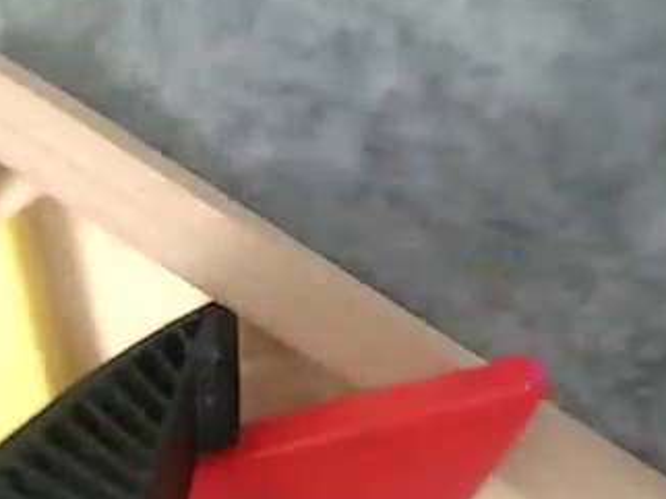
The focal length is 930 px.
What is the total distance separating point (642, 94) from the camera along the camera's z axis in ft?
0.402

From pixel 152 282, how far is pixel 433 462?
45 millimetres

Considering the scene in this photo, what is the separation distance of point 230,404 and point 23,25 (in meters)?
0.056

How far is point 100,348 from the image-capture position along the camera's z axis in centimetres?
13.2

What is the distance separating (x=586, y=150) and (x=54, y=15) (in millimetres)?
72

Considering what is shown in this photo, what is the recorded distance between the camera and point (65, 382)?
130mm

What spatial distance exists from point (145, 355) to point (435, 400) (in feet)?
0.117

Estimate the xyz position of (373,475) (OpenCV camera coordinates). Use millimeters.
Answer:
(5, 28, 119)

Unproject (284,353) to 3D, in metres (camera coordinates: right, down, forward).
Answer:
(-0.007, 0.014, 0.130)

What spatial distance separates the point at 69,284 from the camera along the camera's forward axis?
0.424 feet

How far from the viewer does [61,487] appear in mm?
93

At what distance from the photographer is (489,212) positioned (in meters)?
0.127

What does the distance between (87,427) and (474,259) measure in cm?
5.6

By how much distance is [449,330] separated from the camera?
0.131m

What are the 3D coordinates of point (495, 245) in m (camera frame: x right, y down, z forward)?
(0.022, -0.001, 0.128)

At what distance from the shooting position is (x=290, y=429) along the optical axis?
0.117m

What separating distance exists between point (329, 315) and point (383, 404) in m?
0.013

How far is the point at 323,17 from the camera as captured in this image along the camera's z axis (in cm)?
12.0
